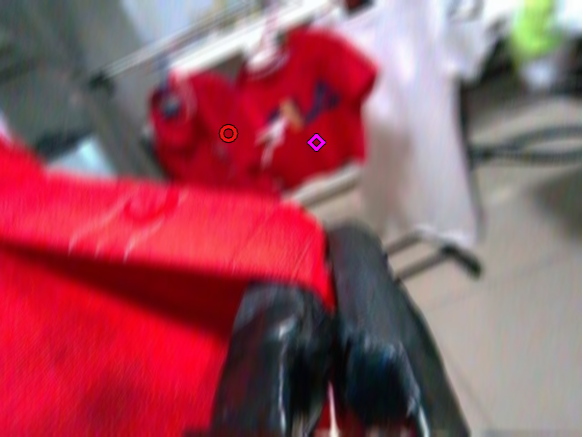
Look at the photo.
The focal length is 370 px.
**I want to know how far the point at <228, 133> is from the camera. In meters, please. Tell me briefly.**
Roughly 0.860 meters.

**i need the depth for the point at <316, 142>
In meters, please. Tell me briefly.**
Maybe 0.939 meters.

